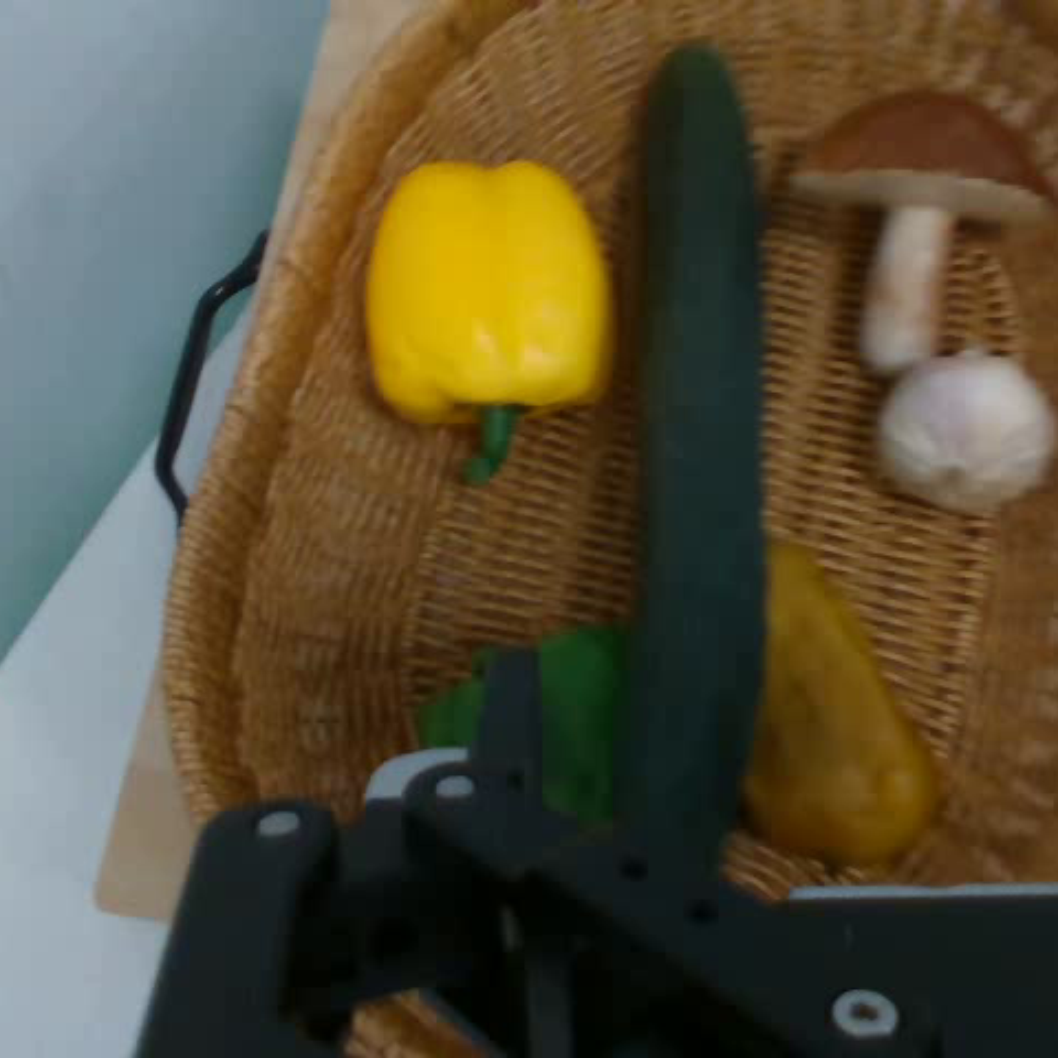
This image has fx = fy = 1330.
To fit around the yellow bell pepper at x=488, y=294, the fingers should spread 7.0 centimeters.
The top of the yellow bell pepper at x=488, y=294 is 7.5 centimeters above the table.
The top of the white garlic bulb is 4.0 centimeters above the table.
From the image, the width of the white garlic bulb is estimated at 4.9 centimeters.
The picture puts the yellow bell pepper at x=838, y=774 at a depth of 34.8 centimeters.
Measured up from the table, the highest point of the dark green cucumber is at 9.6 centimeters.
